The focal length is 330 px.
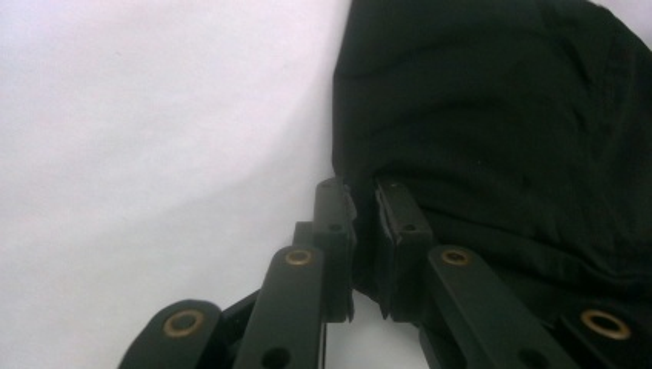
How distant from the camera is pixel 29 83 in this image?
0.107m

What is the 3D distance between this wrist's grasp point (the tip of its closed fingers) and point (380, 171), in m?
0.021

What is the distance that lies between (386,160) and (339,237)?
0.061m

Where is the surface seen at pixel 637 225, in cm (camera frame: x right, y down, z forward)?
(17.7, 2.3, 18.7)

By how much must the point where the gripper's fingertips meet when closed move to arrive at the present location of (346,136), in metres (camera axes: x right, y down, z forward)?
(-0.002, -0.025, 0.014)

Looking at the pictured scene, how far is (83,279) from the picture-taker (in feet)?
0.311

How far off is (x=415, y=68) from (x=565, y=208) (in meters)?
0.108

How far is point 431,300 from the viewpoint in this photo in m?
0.074

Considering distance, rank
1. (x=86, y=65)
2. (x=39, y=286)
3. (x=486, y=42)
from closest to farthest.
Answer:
(x=39, y=286), (x=86, y=65), (x=486, y=42)

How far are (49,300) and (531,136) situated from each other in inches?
8.50

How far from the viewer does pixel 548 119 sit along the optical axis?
18.9 centimetres

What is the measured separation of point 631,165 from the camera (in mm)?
201

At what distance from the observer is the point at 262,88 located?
13.6cm

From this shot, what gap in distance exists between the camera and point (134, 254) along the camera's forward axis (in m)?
0.101

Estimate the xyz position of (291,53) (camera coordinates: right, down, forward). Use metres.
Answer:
(-0.015, -0.058, 0.148)

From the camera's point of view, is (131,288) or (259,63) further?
(259,63)

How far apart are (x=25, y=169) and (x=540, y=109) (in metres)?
0.233

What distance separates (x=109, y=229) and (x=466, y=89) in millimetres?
166

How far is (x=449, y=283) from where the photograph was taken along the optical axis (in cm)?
6.3

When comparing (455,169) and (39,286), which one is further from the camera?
(455,169)

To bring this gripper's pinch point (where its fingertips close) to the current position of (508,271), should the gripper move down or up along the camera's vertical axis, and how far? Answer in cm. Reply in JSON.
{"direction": "down", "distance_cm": 3.2}

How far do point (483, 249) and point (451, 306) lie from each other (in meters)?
0.095

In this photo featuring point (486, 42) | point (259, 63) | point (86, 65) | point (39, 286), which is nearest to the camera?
point (39, 286)

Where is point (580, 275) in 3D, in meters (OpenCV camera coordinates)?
(0.127, 0.046, 0.163)

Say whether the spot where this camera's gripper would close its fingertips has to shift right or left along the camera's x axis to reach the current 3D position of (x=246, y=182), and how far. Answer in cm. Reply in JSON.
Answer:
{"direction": "left", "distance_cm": 3.9}

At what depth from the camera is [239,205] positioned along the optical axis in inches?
4.61

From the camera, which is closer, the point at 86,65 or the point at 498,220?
the point at 86,65
